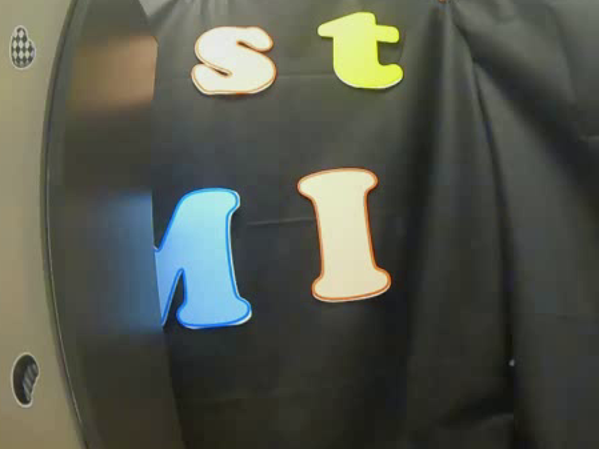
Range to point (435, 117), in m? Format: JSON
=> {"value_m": 0.919}
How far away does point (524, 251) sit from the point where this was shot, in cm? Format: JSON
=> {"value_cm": 73.7}
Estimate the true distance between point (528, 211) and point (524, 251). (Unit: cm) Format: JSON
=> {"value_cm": 8.9}
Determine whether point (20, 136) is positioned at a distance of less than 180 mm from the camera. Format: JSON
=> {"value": false}
